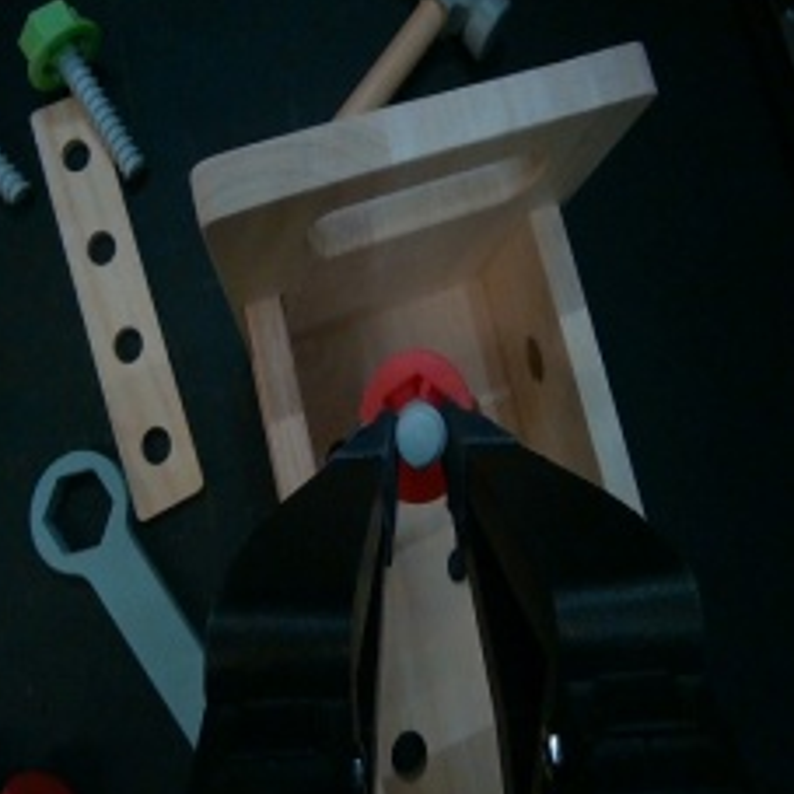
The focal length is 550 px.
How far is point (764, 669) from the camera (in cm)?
25.3
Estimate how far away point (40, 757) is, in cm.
21.6
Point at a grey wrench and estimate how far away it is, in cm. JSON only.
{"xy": [103, 533], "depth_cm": 23.1}
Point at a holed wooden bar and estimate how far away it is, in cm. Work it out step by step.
Location: (113, 274)
Edges: (82, 313), (149, 294)
Size in the image = √((149 − 82)² + (313 − 294)²) = 70 px
True size ≈ 2.9 cm
Depth = focal length × true size / size in the image = 550 × 2.9 / 70 = 22.8 cm
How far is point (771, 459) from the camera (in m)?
0.270
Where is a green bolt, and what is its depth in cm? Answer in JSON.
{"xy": [50, 57], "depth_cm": 24.2}
